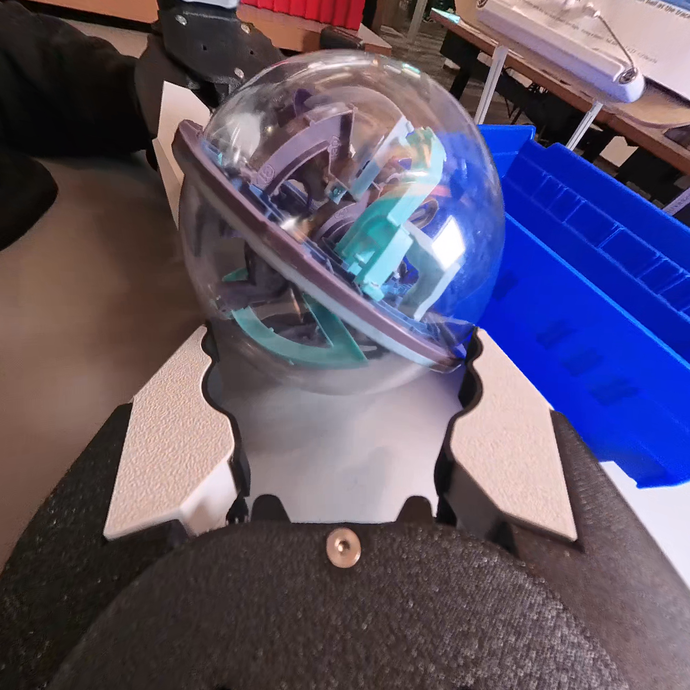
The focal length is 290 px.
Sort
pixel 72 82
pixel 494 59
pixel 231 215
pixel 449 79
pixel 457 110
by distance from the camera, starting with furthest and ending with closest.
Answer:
pixel 449 79
pixel 494 59
pixel 72 82
pixel 457 110
pixel 231 215

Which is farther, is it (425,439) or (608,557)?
(425,439)

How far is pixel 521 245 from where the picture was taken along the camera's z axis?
184mm

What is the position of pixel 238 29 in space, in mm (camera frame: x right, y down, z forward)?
(-71, -209, 191)

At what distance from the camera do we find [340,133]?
9.3 cm

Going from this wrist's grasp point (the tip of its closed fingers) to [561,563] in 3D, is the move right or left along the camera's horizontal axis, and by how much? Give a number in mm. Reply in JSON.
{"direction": "right", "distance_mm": 38}

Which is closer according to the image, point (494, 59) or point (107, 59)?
point (107, 59)

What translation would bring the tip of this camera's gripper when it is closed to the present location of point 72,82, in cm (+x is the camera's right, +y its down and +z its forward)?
(-21.1, -18.9, 7.1)

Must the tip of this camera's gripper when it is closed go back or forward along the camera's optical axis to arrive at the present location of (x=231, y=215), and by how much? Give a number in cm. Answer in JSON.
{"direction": "back", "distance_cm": 7.1}

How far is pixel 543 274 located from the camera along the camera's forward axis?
0.595 feet

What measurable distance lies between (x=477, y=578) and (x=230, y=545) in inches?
1.61

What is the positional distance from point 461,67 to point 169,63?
221.1 centimetres

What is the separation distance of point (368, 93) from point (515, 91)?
200.9 centimetres

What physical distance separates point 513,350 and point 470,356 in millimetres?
130

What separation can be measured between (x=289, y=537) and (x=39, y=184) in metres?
0.320

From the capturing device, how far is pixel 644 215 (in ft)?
0.906

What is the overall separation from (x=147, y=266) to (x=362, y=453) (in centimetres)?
20.9

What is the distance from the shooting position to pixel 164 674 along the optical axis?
37 mm

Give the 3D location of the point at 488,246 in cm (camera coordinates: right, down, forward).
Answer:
(5.3, -3.6, 10.8)

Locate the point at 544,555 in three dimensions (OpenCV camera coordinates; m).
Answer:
(0.036, 0.038, 0.052)

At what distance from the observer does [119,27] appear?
441mm

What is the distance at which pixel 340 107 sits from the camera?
95 millimetres

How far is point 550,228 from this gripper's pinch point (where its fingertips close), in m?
0.323

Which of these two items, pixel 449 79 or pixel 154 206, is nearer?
pixel 154 206

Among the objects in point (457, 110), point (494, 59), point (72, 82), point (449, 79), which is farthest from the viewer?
point (449, 79)

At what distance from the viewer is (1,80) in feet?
0.699

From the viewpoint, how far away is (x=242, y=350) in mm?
115
